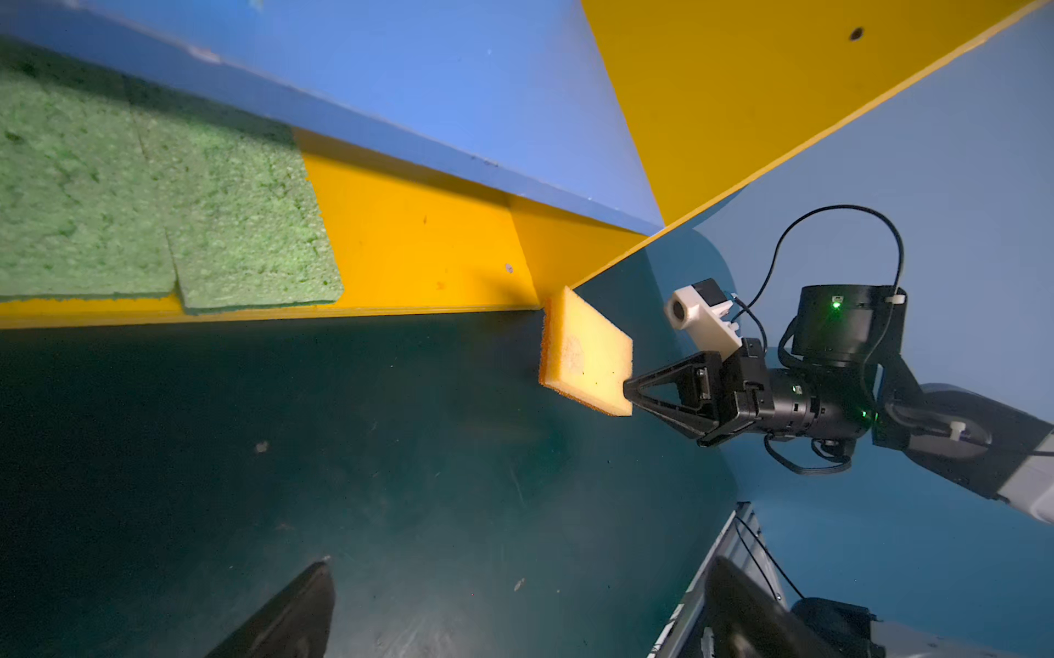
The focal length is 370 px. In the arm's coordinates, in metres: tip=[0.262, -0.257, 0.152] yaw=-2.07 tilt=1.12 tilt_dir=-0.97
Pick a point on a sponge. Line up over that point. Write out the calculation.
Sponge: at (587, 350)
Where the gripper would land: (322, 572)
Error right in the picture ≈ 0.146 m
Error up in the picture ≈ 0.143 m
Picture right, in the arm's axes = (cos(yaw), sin(yaw)) = (cos(-2.07), sin(-2.07)) = (-0.479, -0.878)
Picture up, in the arm's axes = (-sin(yaw), cos(yaw)) = (0.878, -0.479)
Move = error right × picture right + error up × picture up = 0.146 × (-0.479, -0.878) + 0.143 × (0.878, -0.479) = (0.056, -0.197) m
Goal = tip + move = (0.262, -0.257) + (0.056, -0.197) = (0.318, -0.454) m
Length of the move = √(0.056² + (-0.197)²) = 0.205 m
Lined up before the move (within 0.02 m)? 0.205 ≥ 0.02, so no
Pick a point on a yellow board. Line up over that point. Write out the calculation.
Yellow board: at (737, 80)
Where the gripper would land: (322, 572)
Error right in the picture ≈ 0.127 m
Error up in the picture ≈ 0.265 m
Picture right, in the arm's axes = (cos(yaw), sin(yaw)) = (cos(-2.07), sin(-2.07)) = (-0.479, -0.878)
Picture up, in the arm's axes = (-sin(yaw), cos(yaw)) = (0.878, -0.479)
Move = error right × picture right + error up × picture up = 0.127 × (-0.479, -0.878) + 0.265 × (0.878, -0.479) = (0.172, -0.238) m
Goal = tip + move = (0.262, -0.257) + (0.172, -0.238) = (0.434, -0.495) m
Length of the move = √(0.172² + (-0.238)²) = 0.294 m
Lined up before the move (within 0.02 m)? 0.294 ≥ 0.02, so no
